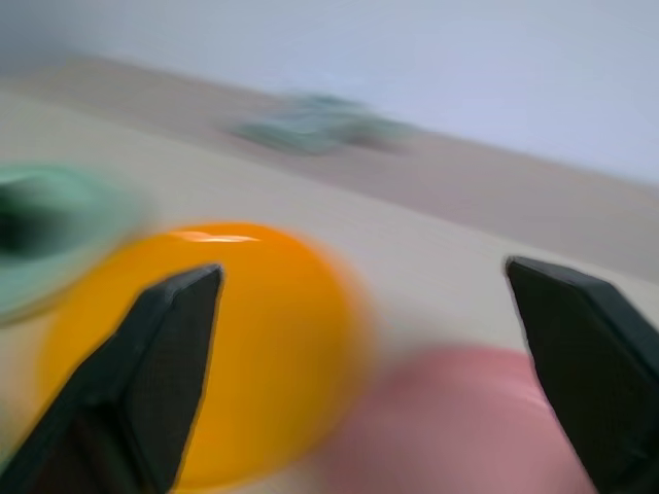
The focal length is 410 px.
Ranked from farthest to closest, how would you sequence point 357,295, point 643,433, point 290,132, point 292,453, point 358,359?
point 290,132, point 357,295, point 358,359, point 292,453, point 643,433

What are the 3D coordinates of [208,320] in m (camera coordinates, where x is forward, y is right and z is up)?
(0.089, -0.025, -0.016)

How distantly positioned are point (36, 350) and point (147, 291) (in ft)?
0.756

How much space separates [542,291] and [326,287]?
0.658 feet

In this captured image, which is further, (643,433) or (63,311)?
(63,311)

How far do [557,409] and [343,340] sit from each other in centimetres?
17.5

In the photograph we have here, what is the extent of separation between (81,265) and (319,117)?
1.084 feet

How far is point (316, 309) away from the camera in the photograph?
0.883 feet

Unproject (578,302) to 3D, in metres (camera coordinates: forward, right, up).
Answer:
(0.072, 0.045, -0.010)

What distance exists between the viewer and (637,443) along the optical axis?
60 mm

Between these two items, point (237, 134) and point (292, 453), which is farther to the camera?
point (237, 134)

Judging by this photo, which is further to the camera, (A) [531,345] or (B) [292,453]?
(B) [292,453]

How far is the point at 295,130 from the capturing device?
0.488 meters

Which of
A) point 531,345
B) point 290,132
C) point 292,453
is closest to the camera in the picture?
point 531,345

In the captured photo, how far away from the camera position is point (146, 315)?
2.70 inches

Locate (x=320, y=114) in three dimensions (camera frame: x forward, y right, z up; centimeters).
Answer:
(51.9, -0.4, 16.8)

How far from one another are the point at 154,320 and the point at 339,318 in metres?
0.200

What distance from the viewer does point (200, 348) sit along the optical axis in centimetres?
8.3

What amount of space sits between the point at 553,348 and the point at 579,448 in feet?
0.059

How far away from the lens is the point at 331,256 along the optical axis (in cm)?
32.4

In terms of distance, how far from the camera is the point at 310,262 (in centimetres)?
29.6

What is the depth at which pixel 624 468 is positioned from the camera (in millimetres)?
63

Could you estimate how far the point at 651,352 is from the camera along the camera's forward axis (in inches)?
2.36
